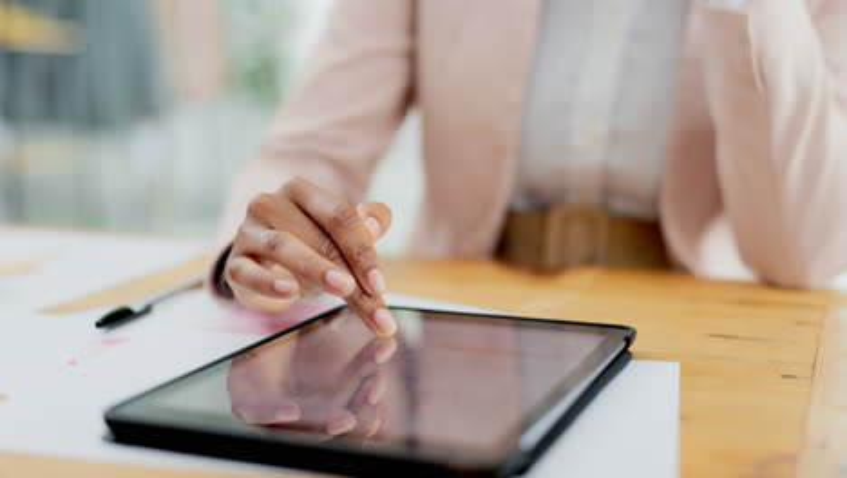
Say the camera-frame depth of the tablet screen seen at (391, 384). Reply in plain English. I'd say 68.3 cm.
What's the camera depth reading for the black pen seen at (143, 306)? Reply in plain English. Estimated at 88.0 cm.
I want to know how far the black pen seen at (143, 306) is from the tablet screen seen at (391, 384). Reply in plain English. Looks like 25.2 cm.
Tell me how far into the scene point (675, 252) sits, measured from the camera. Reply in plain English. I'd estimate 115.2 cm.
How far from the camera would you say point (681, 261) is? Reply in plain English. About 115.5 cm.
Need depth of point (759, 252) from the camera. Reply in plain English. Roughly 107.0 cm from the viewpoint.
